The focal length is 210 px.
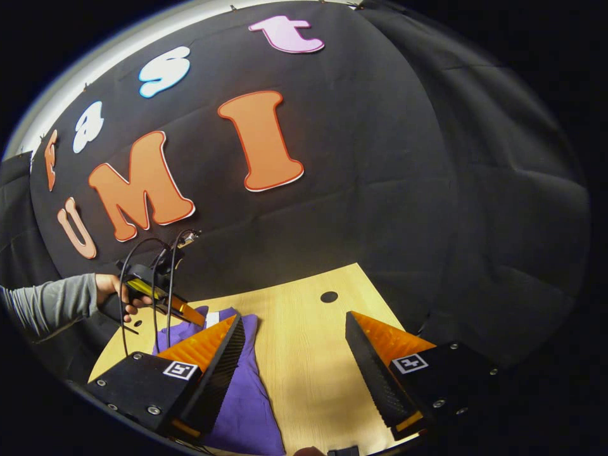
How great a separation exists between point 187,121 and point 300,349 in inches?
28.01

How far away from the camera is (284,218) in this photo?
58.5cm

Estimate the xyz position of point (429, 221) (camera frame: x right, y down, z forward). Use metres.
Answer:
(0.449, -0.027, 0.626)

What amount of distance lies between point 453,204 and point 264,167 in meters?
0.653

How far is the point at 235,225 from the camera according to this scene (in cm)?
56.2

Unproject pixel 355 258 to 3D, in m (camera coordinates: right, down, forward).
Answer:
(0.189, 0.123, 0.715)

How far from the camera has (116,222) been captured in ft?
1.486

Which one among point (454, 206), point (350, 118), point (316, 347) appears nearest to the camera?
point (316, 347)

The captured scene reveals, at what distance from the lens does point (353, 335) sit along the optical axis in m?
0.124

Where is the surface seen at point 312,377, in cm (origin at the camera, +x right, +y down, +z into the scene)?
(2.7, 34.4, 30.5)

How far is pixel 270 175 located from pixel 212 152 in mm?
169

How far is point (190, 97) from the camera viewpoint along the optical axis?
36.8 cm

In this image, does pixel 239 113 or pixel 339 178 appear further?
pixel 339 178

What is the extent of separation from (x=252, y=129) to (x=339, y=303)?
0.585m

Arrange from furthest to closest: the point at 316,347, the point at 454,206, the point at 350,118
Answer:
the point at 454,206 > the point at 350,118 > the point at 316,347

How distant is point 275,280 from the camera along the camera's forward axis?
700 mm

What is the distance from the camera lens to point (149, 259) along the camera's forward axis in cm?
55.3

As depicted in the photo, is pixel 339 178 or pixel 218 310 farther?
pixel 218 310

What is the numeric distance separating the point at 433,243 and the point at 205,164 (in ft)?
2.635

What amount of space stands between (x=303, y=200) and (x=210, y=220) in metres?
0.274

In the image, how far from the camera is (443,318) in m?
0.697

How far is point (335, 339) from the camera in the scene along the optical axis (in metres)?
0.407

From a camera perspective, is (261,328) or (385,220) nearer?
(261,328)
